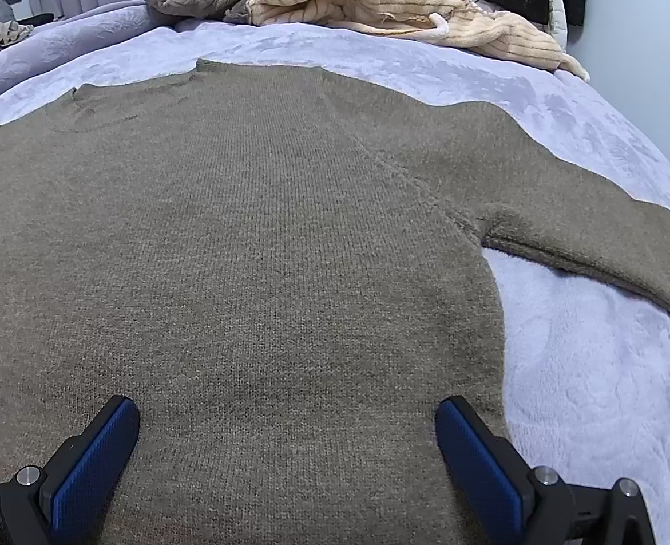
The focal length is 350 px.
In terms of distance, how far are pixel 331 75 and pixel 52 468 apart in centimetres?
29.1

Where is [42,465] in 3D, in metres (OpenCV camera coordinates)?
(-0.085, 0.057, 0.065)

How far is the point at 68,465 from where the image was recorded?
0.177ft

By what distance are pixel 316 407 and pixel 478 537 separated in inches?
2.51

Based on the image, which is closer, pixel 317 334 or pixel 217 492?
pixel 217 492

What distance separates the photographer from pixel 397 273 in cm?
12.6

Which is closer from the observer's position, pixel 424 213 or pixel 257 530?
pixel 257 530

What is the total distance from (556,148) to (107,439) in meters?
0.348

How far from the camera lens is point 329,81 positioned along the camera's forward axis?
0.798 ft

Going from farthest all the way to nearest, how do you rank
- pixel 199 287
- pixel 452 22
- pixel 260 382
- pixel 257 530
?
pixel 452 22 > pixel 199 287 > pixel 260 382 > pixel 257 530

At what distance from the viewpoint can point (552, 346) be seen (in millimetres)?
117

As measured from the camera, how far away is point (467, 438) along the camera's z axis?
8.1 cm

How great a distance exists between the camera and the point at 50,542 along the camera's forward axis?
32mm

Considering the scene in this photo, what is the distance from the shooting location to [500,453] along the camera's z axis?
2.81 inches

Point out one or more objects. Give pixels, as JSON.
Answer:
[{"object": "lilac-covered bed", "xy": [609, 397]}]

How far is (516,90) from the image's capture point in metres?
0.332

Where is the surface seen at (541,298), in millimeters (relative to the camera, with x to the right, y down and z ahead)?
(91, 9, 134)

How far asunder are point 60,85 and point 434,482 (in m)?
0.463
